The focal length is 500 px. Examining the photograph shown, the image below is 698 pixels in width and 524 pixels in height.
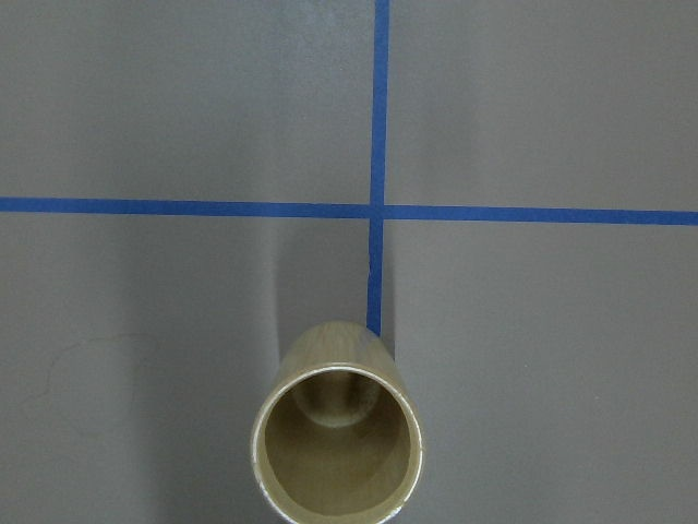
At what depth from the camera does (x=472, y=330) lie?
1.194 ft

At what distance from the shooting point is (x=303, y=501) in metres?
0.25

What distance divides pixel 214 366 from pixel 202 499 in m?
0.10

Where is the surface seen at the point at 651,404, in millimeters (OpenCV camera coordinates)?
(222, 106, 371)

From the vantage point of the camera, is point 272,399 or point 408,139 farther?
point 408,139

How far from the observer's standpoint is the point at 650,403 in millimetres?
371

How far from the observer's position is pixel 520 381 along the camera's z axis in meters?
0.37

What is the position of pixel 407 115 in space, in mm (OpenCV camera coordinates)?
(40, -102, 355)

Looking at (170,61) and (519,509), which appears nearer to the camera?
(170,61)

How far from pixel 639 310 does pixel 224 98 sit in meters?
0.33

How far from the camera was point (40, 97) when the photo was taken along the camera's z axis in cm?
34.6

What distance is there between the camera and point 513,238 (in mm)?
362

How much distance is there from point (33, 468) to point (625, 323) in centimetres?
43.9

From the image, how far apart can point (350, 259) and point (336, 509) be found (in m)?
0.17

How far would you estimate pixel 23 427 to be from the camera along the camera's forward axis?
35.6 centimetres

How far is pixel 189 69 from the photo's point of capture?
34.9cm

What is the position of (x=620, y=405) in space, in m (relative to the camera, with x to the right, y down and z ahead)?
(0.198, 0.107, 0.370)

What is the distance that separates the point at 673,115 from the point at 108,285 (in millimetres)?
420

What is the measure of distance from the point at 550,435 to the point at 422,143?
0.23 meters

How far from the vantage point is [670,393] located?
0.37 metres
